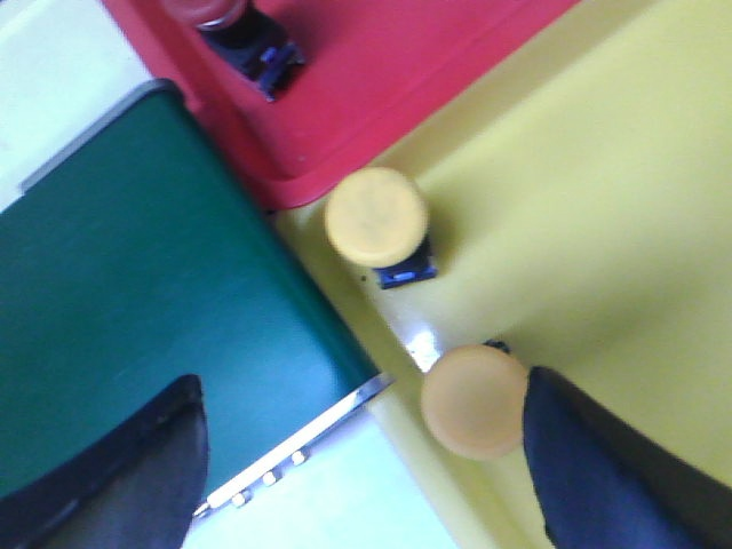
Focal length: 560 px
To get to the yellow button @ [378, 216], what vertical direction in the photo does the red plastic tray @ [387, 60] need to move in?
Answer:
Down.
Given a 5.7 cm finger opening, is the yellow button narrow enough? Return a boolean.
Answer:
True
